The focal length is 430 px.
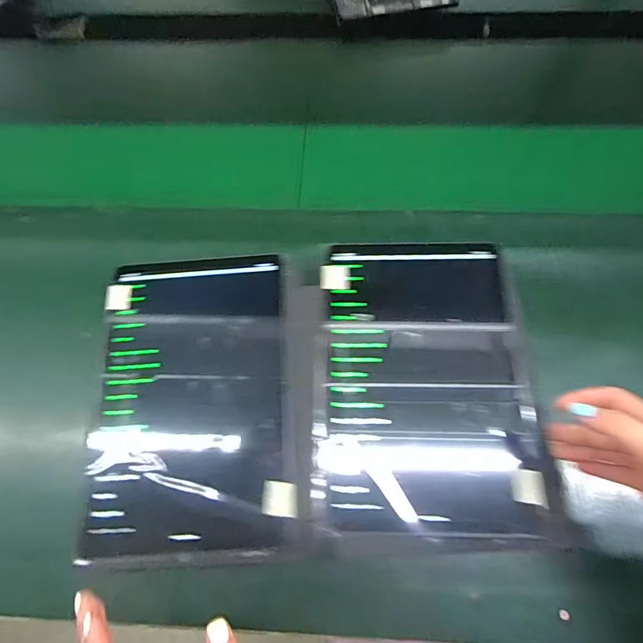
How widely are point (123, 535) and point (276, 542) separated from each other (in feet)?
0.386

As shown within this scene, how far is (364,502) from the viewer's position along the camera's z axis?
331 millimetres

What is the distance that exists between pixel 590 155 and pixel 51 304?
0.905 meters

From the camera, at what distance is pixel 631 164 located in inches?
23.66

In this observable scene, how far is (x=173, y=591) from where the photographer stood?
0.331m

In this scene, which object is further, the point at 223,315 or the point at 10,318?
the point at 10,318

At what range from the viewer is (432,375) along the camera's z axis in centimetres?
36.6

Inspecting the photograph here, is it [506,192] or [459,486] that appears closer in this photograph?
[459,486]

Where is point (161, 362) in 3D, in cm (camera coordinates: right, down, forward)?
(-14.0, 3.6, 37.7)

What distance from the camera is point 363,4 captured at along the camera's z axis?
23.13 inches

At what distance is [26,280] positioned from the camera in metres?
0.721

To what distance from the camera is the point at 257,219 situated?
0.474 meters

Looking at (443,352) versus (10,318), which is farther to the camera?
(10,318)

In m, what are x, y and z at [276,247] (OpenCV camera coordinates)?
(-0.048, -0.080, 0.461)

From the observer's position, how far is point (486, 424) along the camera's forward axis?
34.6 cm

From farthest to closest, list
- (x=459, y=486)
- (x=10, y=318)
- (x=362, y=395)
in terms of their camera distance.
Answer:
(x=10, y=318) > (x=362, y=395) > (x=459, y=486)

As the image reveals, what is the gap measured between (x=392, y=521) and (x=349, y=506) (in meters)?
0.034

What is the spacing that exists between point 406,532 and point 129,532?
212 mm

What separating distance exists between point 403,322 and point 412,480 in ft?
0.435

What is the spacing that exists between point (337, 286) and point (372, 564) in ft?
0.758

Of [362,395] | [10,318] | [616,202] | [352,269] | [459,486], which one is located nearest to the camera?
[459,486]

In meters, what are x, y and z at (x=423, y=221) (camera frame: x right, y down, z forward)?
(0.108, -0.106, 0.456)

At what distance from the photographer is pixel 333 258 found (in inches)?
16.22
